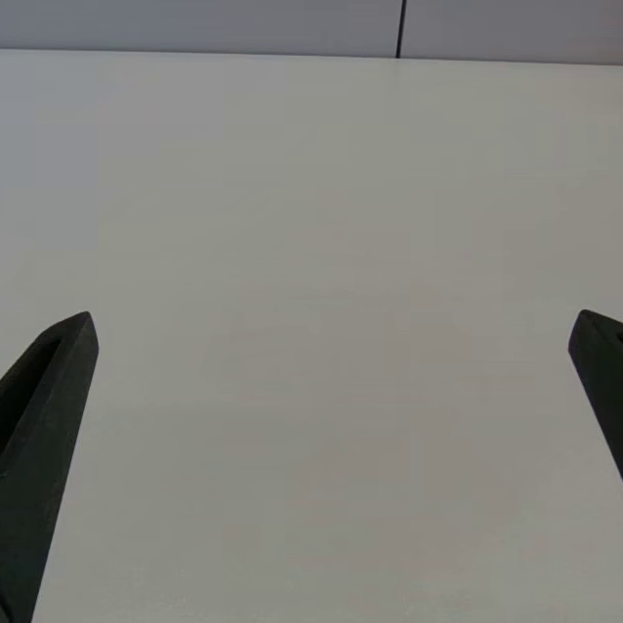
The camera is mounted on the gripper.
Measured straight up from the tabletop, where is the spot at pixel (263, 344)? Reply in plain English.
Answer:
The spot at pixel (263, 344) is 0.0 inches above the tabletop.
